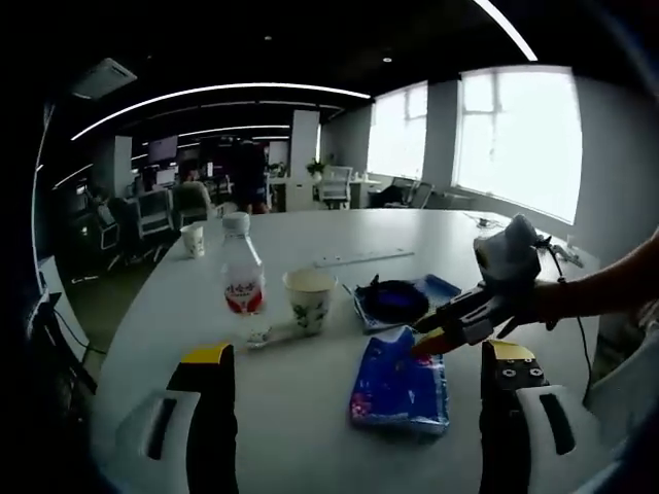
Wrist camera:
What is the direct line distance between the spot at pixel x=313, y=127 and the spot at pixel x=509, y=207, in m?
4.97
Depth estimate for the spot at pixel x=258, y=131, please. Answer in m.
4.93
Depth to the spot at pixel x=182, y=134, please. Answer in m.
3.73
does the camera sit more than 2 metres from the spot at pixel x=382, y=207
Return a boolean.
true
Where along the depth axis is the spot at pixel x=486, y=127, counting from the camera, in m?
1.99
